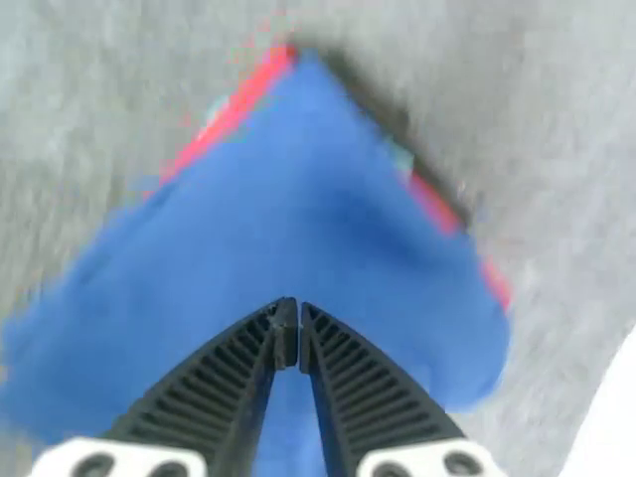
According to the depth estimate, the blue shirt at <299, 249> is 24 cm from the camera.
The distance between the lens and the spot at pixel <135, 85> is 21 cm.
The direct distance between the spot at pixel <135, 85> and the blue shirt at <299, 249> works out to 11 cm.
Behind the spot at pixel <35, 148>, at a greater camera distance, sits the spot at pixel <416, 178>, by 6 cm.
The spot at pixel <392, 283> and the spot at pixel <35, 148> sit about 19 cm from each other.
